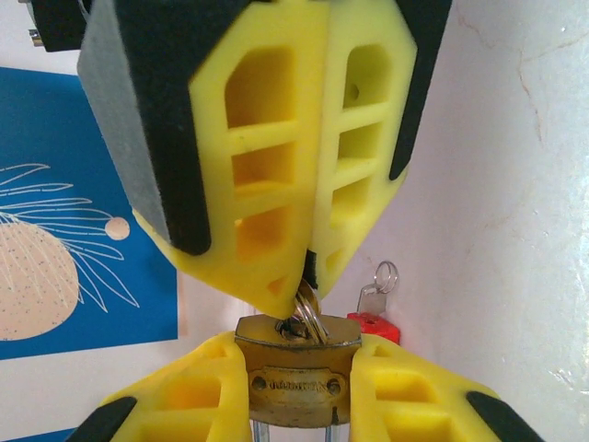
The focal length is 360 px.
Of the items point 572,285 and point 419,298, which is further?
point 419,298

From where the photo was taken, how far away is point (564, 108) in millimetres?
139

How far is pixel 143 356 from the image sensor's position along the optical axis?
0.590 meters

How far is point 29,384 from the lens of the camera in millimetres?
538

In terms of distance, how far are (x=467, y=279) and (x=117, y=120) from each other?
184mm

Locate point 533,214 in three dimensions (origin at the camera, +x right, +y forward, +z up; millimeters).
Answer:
(101, 152, 3)

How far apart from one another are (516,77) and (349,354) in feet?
0.487

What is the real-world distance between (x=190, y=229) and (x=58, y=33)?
0.339 feet

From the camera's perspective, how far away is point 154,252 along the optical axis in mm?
584

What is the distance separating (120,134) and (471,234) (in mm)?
177

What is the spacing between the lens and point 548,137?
0.477 feet

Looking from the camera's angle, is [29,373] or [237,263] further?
[29,373]

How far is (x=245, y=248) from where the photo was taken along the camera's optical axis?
0.210 ft

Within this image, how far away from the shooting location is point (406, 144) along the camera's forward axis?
0.069 meters

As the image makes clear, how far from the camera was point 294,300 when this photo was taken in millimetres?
77

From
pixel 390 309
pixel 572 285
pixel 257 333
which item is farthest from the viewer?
pixel 390 309

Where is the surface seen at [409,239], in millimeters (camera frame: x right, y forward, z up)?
(73, 230, -12)

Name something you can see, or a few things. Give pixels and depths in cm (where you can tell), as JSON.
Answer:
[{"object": "small silver key", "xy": [306, 311], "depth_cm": 7.9}, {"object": "ring", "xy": [394, 272]}, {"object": "tarnished brass padlock", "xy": [291, 383], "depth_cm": 7.9}]
